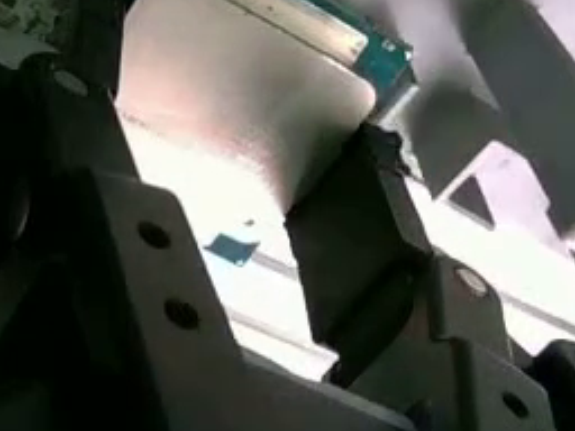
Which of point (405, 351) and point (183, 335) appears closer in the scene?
point (183, 335)

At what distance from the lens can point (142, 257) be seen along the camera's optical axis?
81 millimetres

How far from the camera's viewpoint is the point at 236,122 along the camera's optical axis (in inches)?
5.78

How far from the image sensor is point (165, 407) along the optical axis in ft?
0.22

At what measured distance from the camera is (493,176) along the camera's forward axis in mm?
428

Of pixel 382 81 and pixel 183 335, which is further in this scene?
pixel 382 81

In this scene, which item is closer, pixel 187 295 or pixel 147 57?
pixel 187 295

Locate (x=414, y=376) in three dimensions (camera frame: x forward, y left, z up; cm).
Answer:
(10.7, -1.4, -1.8)

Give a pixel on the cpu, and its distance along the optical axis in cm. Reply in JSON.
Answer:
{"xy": [241, 81], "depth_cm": 14.2}

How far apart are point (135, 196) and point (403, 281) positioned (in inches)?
2.05

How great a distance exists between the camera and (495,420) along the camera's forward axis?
0.303 feet

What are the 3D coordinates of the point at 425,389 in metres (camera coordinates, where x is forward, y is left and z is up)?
(0.102, -0.015, -0.019)

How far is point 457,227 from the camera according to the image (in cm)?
45.2

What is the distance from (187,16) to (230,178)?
0.102ft

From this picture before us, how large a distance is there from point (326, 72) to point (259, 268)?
0.32 meters

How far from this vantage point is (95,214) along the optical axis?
83 millimetres

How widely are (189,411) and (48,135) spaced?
4.0 centimetres

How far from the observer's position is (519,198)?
43.7cm
